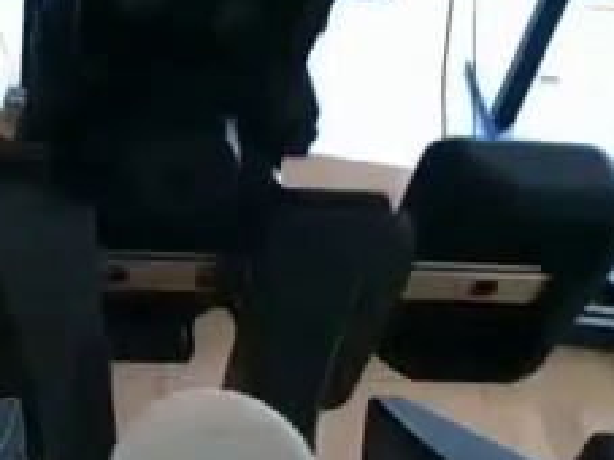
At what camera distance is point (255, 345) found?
164mm

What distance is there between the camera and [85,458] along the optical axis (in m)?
0.134

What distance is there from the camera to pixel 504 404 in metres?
0.529

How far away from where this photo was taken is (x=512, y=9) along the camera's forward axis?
335.9 centimetres

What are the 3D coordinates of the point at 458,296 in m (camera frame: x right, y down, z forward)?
(0.031, 0.015, 0.196)

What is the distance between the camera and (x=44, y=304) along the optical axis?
148mm

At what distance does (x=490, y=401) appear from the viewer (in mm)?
528

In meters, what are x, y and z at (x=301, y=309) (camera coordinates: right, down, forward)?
(-0.002, 0.015, 0.170)

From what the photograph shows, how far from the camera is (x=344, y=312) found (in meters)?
0.173

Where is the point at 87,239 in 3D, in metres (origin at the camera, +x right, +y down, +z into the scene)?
(-0.041, 0.002, 0.159)

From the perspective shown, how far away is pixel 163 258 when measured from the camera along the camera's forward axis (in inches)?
6.73

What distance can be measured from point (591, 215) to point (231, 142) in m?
0.077

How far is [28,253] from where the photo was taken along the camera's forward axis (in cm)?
15.3
